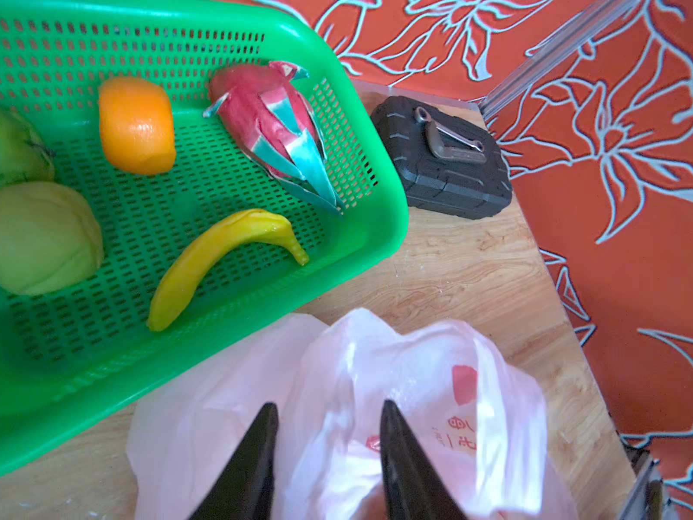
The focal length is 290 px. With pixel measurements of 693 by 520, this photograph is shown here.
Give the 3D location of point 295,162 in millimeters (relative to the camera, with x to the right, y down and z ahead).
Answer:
(-52, -93, 291)

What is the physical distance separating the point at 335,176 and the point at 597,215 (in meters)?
0.56

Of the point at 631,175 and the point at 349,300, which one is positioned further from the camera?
the point at 631,175

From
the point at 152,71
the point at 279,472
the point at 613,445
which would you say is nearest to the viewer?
the point at 279,472

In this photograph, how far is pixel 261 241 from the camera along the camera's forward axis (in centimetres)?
29.5

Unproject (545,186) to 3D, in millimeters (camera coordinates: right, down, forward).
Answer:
(429, -152, 661)

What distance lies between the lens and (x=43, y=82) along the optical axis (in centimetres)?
21.6

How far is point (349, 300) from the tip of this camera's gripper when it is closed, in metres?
0.26

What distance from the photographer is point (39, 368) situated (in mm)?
198

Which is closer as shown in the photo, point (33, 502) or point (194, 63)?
point (33, 502)

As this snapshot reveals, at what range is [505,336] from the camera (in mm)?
481

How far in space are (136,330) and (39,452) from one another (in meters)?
0.11

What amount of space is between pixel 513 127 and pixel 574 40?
0.17m

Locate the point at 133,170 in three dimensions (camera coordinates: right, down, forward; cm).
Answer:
(-18.4, -7.2, 23.6)

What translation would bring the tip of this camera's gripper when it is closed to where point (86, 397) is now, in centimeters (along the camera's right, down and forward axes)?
(-12.7, 1.8, 4.7)

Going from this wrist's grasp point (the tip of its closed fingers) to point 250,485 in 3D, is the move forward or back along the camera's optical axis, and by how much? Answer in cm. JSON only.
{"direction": "back", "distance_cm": 2.9}

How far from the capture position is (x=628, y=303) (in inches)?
23.06

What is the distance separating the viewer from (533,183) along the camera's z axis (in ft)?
2.22

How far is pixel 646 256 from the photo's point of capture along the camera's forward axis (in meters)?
0.56

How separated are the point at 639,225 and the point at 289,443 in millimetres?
719

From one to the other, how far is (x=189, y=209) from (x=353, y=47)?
0.35 meters

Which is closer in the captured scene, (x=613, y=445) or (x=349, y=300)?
(x=349, y=300)

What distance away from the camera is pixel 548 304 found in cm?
57.1

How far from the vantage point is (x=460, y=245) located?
491 millimetres

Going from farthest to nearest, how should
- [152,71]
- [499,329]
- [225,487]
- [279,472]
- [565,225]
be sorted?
[565,225]
[499,329]
[152,71]
[279,472]
[225,487]

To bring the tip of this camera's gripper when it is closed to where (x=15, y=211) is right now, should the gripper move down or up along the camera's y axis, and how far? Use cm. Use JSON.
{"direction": "up", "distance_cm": 7.5}

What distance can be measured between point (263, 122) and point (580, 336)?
741 millimetres
